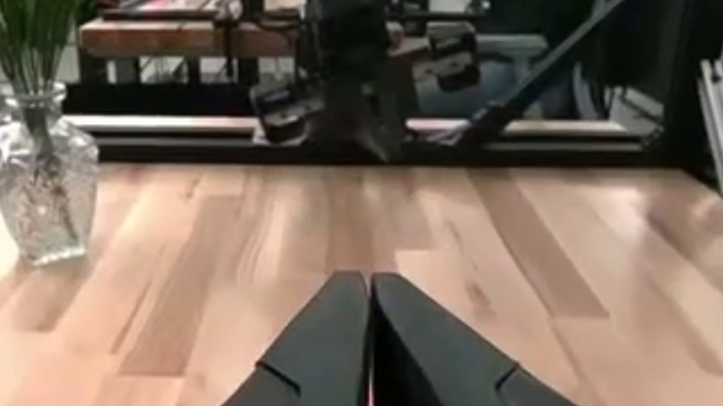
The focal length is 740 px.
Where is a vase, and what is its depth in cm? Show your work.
Pixel: (41, 155)
Opposite edges: (29, 94), (62, 258)
Size in the image = √((62 - 29)² + (258 - 94)²) = 167 px
Actual size ≈ 12.8 cm
Distance from the camera = focal length × actual size / size in the image = 740 × 12.8 / 167 = 56.7 cm
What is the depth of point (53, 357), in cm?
43.1
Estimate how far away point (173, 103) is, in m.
1.765
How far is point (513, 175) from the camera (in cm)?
73.3
